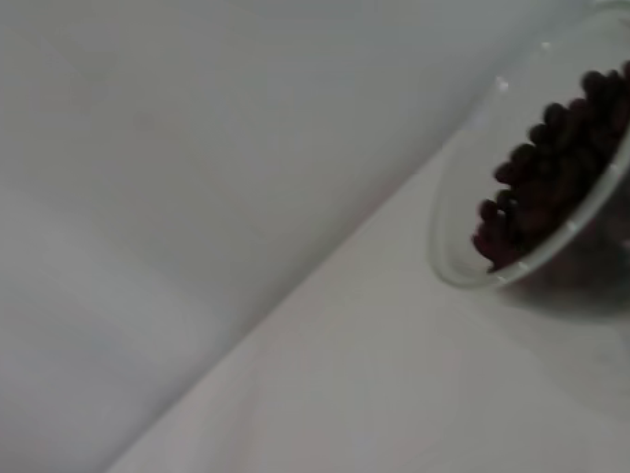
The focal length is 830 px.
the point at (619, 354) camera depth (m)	0.285
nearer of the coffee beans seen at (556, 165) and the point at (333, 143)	coffee beans seen at (556, 165)
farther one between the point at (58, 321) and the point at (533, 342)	point at (58, 321)
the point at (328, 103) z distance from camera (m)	0.507
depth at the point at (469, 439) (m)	0.337
